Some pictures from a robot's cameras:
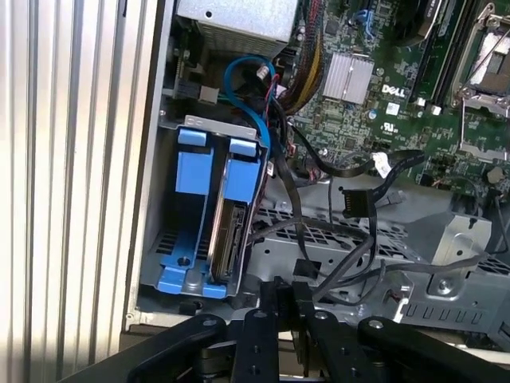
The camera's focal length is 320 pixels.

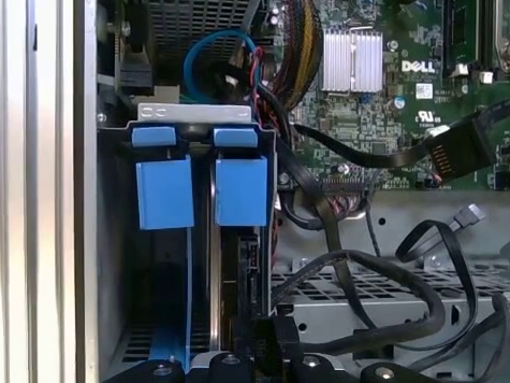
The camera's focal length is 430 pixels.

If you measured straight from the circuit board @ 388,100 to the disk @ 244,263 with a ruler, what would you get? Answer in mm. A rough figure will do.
204 mm
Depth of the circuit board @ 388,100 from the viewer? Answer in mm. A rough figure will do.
321 mm
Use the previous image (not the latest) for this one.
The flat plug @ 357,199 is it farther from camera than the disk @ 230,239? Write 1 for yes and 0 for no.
0
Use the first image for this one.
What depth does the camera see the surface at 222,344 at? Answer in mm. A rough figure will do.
103 mm
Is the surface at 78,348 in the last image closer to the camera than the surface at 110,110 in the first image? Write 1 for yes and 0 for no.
1
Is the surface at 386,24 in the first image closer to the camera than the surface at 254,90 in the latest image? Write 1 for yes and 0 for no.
0
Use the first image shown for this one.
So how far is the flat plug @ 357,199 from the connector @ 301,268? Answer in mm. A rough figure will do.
149 mm
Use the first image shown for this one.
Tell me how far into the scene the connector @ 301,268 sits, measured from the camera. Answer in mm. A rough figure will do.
290 mm
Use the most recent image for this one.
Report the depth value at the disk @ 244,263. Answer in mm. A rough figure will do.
172 mm
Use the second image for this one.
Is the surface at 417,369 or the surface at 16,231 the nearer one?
The surface at 417,369
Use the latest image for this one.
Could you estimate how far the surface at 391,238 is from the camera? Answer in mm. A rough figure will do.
336 mm
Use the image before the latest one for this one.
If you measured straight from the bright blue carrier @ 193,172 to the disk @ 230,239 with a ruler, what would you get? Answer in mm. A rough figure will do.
54 mm
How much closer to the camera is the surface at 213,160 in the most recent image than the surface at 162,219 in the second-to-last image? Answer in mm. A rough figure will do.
117 mm
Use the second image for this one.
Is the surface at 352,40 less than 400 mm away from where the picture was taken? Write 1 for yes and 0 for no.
1
